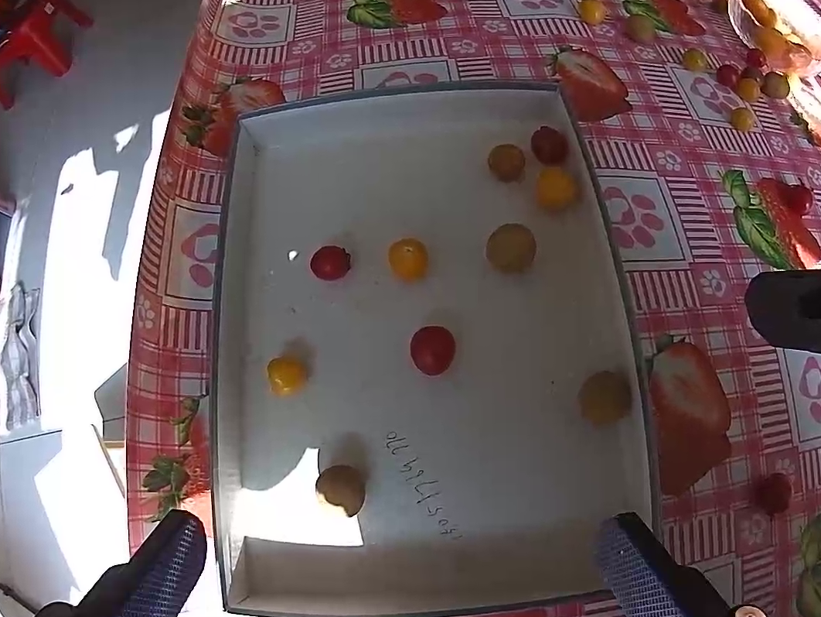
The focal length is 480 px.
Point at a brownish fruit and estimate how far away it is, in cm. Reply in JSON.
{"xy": [510, 248], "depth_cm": 23.3}
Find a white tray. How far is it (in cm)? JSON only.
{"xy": [493, 443], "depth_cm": 23.2}
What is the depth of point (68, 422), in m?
0.855
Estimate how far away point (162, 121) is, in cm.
101.3
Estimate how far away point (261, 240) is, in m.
0.270
